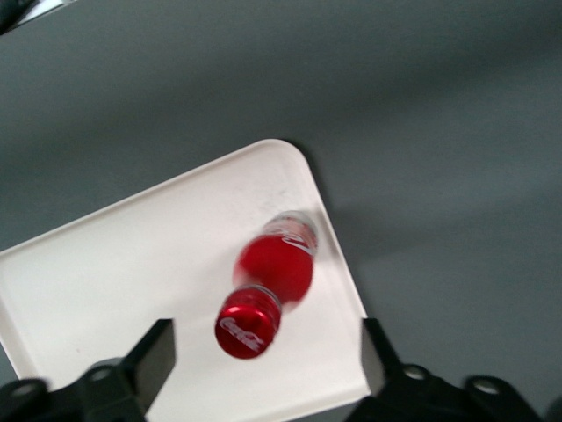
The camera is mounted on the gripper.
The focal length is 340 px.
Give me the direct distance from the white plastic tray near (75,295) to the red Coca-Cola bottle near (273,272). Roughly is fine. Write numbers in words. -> Twenty-seven centimetres
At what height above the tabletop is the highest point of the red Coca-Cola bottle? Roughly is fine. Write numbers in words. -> Eighteen centimetres
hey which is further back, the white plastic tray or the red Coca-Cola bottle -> The white plastic tray
